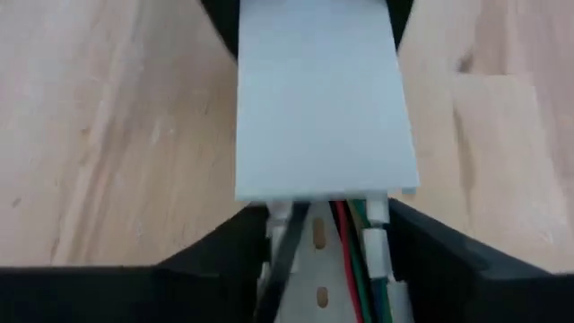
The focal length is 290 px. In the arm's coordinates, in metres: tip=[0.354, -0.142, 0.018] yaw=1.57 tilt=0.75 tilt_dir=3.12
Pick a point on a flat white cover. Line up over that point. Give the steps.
Flat white cover: at (318, 99)
Spot straight below the gripper: (316, 216)
Error right in the image ≈ -0.002 m
Error up in the image ≈ 0.025 m
Image right, in the arm's axes = (cos(yaw), sin(yaw)) = (cos(1.57), sin(1.57)) = (0.001, 1.000)
Image up, in the arm's axes = (-sin(yaw), cos(yaw)) = (-1.000, 0.001)
Move = error right × image right + error up × image up = -0.002 × (0.001, 1.000) + 0.025 × (-1.000, 0.001) = (-0.025, -0.002) m
Target = tip + move = (0.354, -0.142) + (-0.025, -0.002) = (0.329, -0.144) m
Length of the move = √((-0.025)² + (-0.002)²) = 0.025 m
Lined up before the move (within 0.02 m)? 0.025 ≥ 0.02, so no
